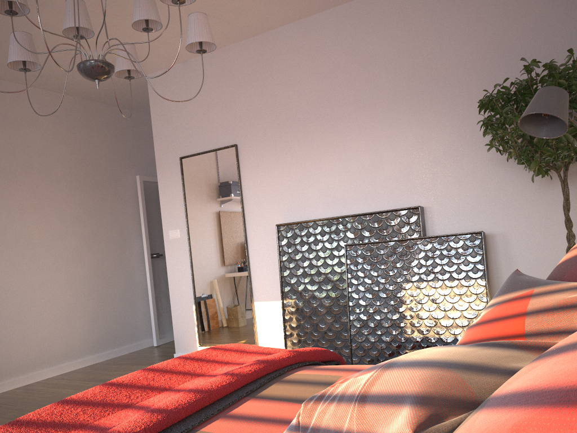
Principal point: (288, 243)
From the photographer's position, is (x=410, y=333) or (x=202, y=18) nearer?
(x=202, y=18)

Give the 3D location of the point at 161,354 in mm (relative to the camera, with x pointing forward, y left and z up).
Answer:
(5473, 1394, -1216)

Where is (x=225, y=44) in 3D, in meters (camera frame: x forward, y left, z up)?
(4.50, 0.57, 1.80)

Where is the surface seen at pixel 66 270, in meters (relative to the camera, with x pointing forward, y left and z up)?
(5.19, 2.31, -0.27)

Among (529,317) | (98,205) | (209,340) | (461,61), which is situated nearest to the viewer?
(529,317)

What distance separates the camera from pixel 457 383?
81cm

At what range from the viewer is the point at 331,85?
4048 mm

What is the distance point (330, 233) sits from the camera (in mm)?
4028

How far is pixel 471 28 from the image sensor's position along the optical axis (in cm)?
350

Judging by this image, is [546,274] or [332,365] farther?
[546,274]

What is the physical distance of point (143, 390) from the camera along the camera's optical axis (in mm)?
1762

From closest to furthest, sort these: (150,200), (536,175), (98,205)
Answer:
(536,175)
(98,205)
(150,200)

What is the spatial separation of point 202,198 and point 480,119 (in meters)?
2.55

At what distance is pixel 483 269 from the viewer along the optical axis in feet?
11.0

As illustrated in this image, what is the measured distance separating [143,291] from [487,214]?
4153mm

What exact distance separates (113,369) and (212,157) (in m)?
2.33

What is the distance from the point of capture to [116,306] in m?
5.71

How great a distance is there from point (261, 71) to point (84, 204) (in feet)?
8.26

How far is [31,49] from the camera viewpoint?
2.61m

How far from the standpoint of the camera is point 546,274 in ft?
11.0

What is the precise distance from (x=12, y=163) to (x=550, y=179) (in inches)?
183

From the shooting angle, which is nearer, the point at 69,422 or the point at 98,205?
the point at 69,422

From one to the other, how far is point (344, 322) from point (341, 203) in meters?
0.96
